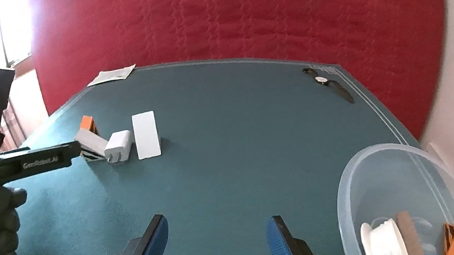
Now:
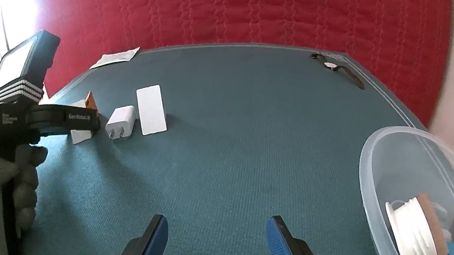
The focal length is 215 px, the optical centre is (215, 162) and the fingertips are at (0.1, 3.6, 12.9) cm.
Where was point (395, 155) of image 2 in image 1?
[379, 173]
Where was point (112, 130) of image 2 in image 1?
[110, 155]
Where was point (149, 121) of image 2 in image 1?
[145, 146]
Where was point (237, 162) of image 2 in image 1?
[225, 185]
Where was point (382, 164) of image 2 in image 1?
[365, 183]
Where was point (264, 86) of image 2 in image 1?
[254, 106]
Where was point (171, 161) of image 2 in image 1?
[164, 185]
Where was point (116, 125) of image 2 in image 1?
[114, 150]
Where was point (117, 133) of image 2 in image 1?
[115, 157]
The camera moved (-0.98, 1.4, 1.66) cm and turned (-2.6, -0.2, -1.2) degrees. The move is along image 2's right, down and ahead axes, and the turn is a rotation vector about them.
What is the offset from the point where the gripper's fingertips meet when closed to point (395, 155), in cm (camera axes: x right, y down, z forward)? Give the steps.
In image 1: (379, 173)
Lens distortion: too large to triangulate
Depth ≈ 16.8 cm
Right of the camera ≈ 19.1 cm
Down from the camera ≈ -0.8 cm
Offset = (right, down, depth) − fingertips = (19.1, -0.8, 16.8) − (0.1, 3.6, 12.9) = (19.0, -4.4, 3.9) cm
Between the fingers? no
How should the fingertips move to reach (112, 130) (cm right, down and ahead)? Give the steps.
In image 1: (110, 155)
Lens distortion: too large to triangulate
Depth ≈ 22.7 cm
Right of the camera ≈ -12.0 cm
Down from the camera ≈ -3.6 cm
Offset = (right, down, depth) − fingertips = (-12.0, -3.6, 22.7) − (0.1, 3.6, 12.9) = (-12.1, -7.2, 9.8) cm
Between the fingers? no
